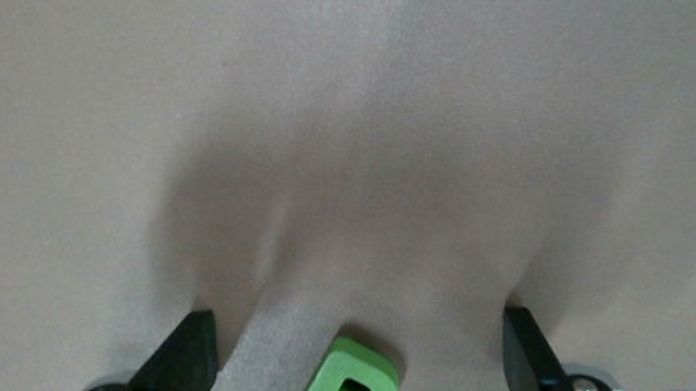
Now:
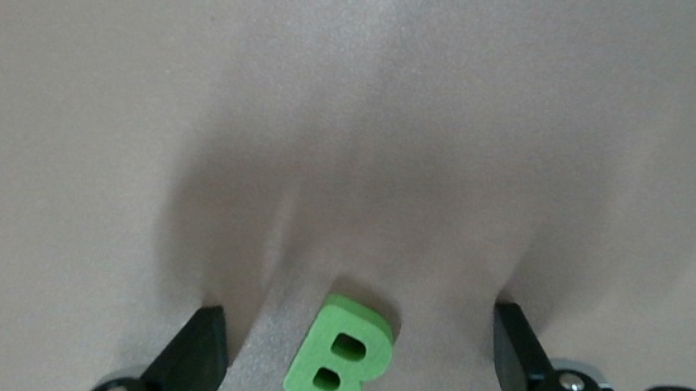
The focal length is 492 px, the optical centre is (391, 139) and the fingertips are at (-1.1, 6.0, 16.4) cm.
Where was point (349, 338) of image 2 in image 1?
[356, 383]
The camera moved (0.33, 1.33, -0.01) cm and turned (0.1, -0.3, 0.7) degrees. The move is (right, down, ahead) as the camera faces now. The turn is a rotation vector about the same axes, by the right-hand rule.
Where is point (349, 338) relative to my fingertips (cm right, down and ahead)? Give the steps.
Same point in image 1: (356, 383)
Lens distortion: small
With the camera's turn undone = (356, 383) rotated by (-0.1, 0.3, -0.7) degrees = (362, 384)
Parallax in y = 384 − 338 = 46 px
Pixels from centre = 384 − 139 = 245 px
Depth = (focal length × move down − pixels from centre × move ahead) ÷ parallax = (492 × 1.33 − 245 × (-0.01)) ÷ 46 = (654.36 − (-2.45)) ÷ 46 = 656.81 ÷ 46 = 14.3 cm
Right of the camera = (x − centre x) × depth ÷ focal length = (349 − 391) × 14.3 ÷ 492 = -1.2 cm
Down from the camera = (y − centre y) × depth ÷ focal length = (338 − 139) × 14.3 ÷ 492 = 5.8 cm
From the fingertips = (right, down, depth) − fingertips = (-1.2, 5.8, 14.3) − (-1.1, 6.0, 16.4) = (-0.1, -0.2, -2.1) cm
Would closing now pinch that exact spot? yes
